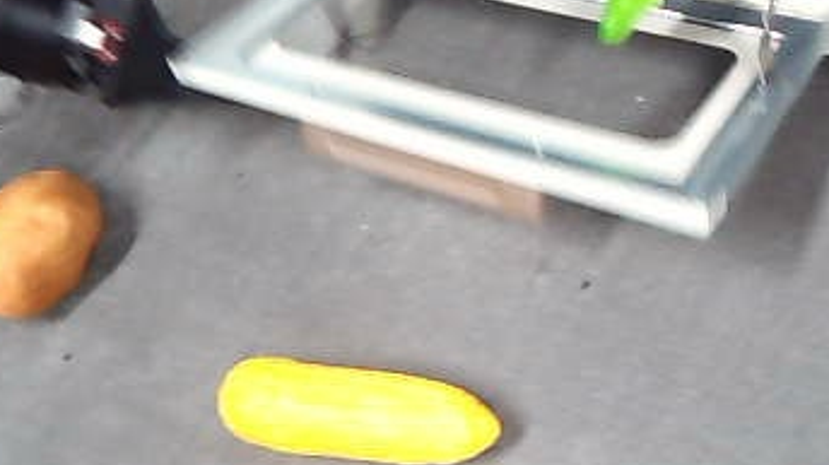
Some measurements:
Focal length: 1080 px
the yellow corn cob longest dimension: 5 in
